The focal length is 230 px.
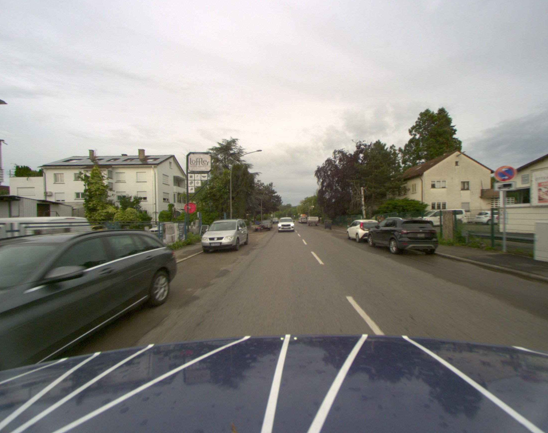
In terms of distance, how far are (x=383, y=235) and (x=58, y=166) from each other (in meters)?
43.8

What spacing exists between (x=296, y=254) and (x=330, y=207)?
98.2ft

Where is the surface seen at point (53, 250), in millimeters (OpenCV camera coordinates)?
(-2809, 440, 3116)

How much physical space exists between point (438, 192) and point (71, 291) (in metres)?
34.6

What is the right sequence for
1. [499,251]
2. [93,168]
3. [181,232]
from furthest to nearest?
[93,168] > [181,232] > [499,251]

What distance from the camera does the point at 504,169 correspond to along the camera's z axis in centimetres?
795

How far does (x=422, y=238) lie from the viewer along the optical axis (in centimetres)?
879

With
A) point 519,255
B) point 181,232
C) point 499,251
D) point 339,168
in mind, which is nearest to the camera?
point 519,255

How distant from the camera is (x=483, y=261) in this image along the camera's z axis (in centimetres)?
755

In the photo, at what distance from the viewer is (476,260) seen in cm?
775

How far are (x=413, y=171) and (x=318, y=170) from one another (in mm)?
14871

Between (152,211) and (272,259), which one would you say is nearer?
(272,259)

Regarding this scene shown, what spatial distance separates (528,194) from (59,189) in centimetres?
5285

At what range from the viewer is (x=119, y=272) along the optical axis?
3534mm

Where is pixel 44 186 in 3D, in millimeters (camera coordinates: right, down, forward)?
(-32532, -4262, 34953)

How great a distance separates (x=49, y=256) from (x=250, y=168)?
111 feet

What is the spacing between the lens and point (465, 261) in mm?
7878

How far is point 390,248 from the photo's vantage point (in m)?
9.67

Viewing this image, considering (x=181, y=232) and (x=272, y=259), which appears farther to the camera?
(x=181, y=232)

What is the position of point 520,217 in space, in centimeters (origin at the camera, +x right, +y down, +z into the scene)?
(1654, 7, 1416)

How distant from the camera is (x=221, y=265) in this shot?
28.5ft

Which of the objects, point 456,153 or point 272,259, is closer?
point 272,259

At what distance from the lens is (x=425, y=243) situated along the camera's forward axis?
8786 mm
